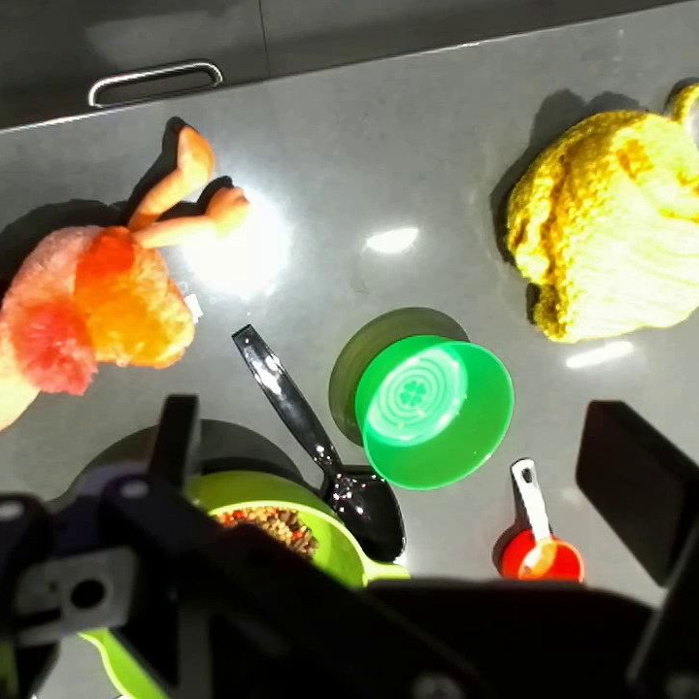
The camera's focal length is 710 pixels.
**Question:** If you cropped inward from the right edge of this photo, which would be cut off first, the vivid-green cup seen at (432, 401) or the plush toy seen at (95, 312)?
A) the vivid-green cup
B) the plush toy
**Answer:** A) the vivid-green cup

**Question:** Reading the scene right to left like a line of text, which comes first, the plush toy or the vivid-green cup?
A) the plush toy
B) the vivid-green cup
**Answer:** B) the vivid-green cup

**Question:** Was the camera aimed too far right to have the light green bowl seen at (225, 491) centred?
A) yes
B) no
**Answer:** A) yes

